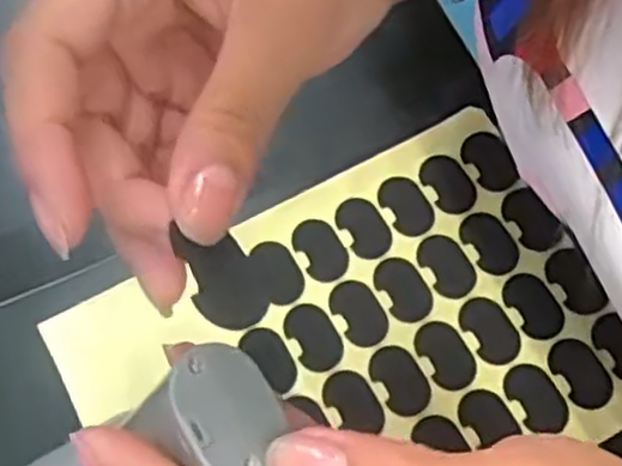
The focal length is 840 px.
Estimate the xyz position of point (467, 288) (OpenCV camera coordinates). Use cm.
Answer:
(6.7, 2.3, 36.7)

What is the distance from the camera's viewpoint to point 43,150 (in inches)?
6.49

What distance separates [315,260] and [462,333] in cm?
6.8

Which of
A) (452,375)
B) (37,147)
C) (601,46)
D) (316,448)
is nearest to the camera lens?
(37,147)

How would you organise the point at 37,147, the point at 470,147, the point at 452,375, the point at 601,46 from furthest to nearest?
1. the point at 470,147
2. the point at 452,375
3. the point at 601,46
4. the point at 37,147

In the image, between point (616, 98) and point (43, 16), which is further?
point (616, 98)

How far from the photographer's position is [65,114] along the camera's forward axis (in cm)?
16.8

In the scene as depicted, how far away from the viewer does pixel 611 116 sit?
23.9 centimetres

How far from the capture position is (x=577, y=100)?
0.804 feet

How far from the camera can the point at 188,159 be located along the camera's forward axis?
18.2 centimetres

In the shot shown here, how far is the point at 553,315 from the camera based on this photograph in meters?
0.364

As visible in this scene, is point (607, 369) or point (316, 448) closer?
point (316, 448)

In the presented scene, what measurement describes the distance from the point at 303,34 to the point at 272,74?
0.012 metres

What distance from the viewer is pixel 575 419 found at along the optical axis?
350 millimetres

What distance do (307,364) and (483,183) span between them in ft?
0.375

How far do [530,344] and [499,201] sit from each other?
0.209ft

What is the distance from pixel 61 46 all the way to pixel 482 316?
240 millimetres

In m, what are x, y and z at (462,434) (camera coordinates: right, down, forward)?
(0.060, 0.080, 0.346)

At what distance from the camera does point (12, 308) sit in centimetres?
35.8

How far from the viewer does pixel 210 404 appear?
0.190m

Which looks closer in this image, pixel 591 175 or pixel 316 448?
pixel 316 448

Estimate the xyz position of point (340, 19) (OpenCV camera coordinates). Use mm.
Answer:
(7, -51, 198)

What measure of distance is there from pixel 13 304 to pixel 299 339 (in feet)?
0.406
